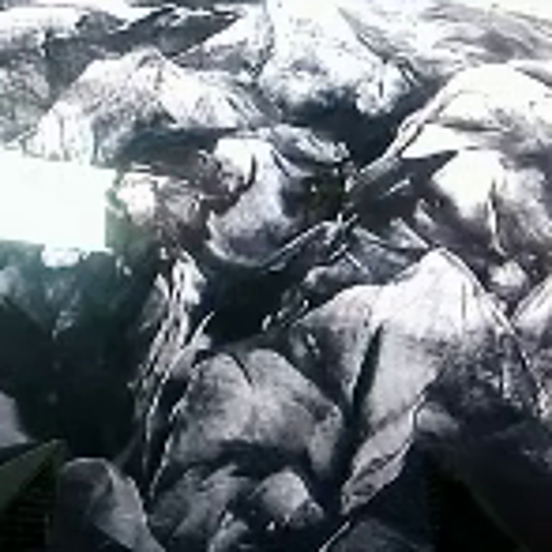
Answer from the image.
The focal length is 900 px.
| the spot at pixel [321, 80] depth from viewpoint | 298mm. |
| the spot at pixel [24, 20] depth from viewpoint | 290mm. |
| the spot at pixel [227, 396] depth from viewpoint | 321mm. |
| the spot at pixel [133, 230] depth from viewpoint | 306mm. |
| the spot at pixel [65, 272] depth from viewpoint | 308mm. |
